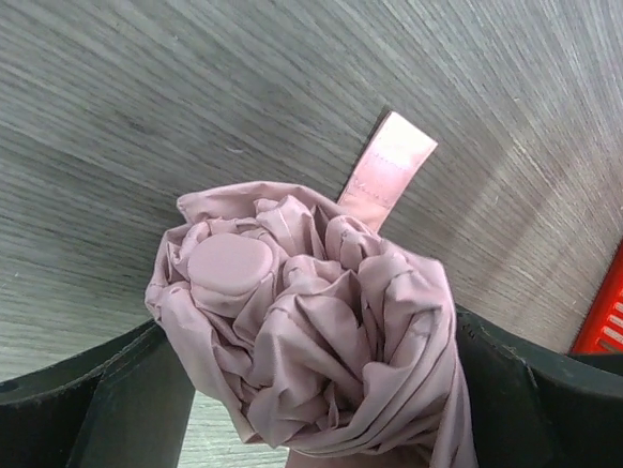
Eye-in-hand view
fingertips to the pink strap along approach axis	62 millimetres
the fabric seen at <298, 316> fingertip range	52 millimetres
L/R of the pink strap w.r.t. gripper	Right
